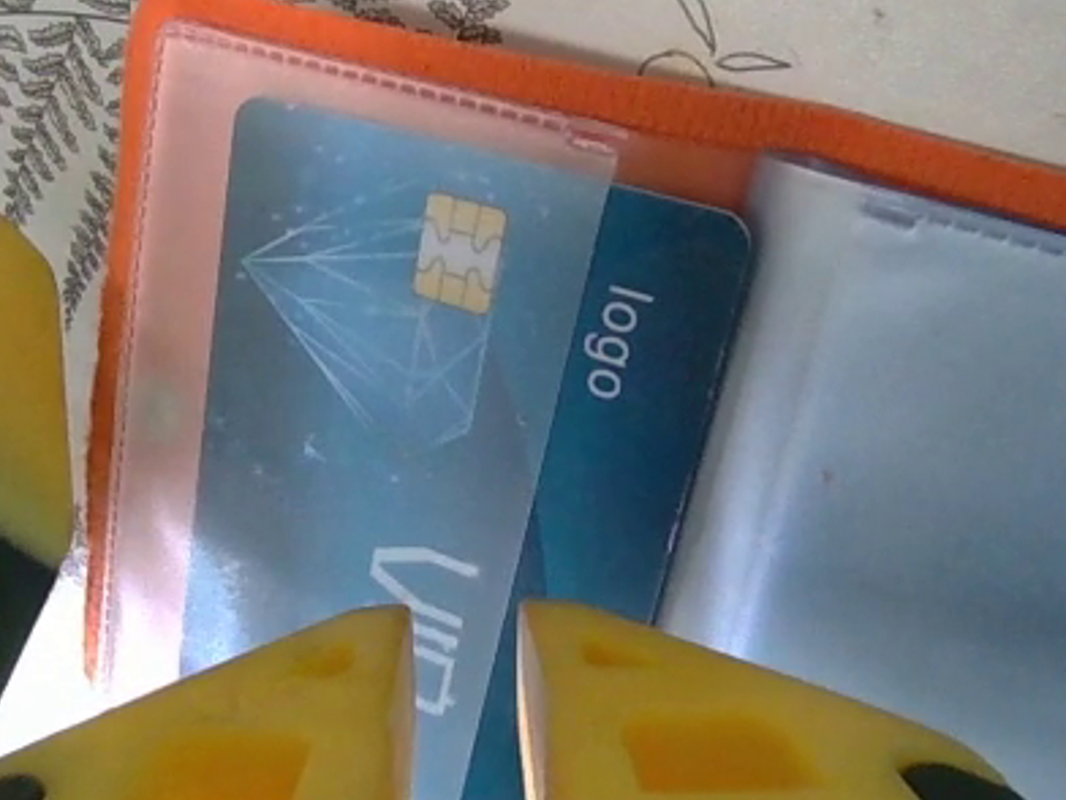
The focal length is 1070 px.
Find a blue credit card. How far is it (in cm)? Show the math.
Position in the image: (667, 284)
Edges: (528, 535), (668, 570)
Size in pixels = sqrt((668 - 528)**2 + (570 - 535)**2) = 144 px
Real size ~ 1.5 cm
Distance = focal length * real size / size in pixels = 1070 * 1.5 / 144 = 11.1 cm
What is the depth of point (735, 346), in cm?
10.6
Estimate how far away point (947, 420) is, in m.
0.10
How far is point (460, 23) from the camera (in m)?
0.12
